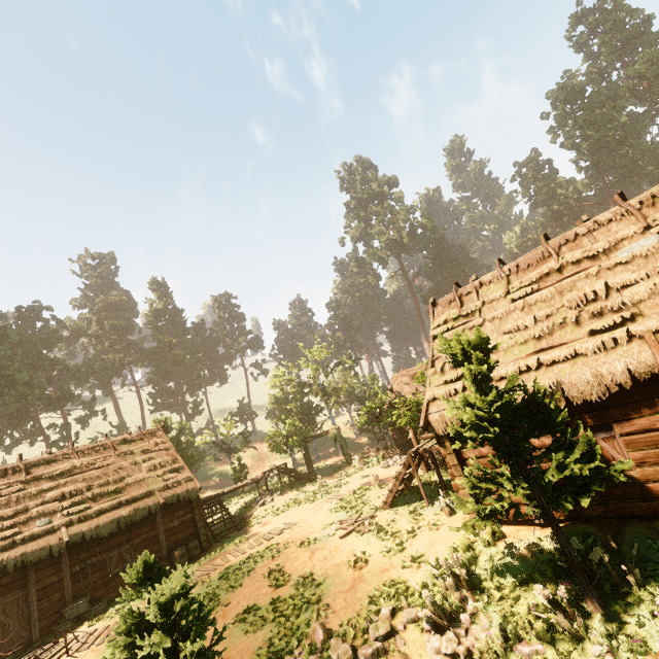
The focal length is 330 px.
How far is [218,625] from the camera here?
10.5m

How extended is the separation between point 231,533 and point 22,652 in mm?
9575

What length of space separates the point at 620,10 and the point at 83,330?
103746mm

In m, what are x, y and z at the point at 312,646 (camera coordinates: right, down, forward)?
(-0.43, 7.93, 8.25)

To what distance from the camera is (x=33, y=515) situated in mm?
15500

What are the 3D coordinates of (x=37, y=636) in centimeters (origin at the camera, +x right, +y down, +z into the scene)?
(-1199, 1262, 1353)

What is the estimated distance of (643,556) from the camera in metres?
7.20

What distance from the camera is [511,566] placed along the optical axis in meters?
8.42

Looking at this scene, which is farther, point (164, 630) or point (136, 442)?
point (136, 442)

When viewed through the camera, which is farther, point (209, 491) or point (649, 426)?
point (209, 491)

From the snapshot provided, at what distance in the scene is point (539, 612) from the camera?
706 cm

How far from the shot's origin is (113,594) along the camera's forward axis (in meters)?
15.6

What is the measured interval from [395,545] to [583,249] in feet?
38.3

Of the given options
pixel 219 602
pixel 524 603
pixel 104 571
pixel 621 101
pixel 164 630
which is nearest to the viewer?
pixel 164 630

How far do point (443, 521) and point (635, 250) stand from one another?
10.3 metres

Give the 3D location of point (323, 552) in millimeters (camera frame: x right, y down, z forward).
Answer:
(-219, 8616, 12734)

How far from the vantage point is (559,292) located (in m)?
10.3

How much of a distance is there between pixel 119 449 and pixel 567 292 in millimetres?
24456

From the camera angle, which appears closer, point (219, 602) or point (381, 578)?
point (381, 578)

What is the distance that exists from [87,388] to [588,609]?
222 ft

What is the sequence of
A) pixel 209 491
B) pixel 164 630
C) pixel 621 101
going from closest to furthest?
pixel 164 630, pixel 209 491, pixel 621 101

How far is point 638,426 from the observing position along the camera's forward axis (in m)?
7.82

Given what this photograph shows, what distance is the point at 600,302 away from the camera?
919 centimetres
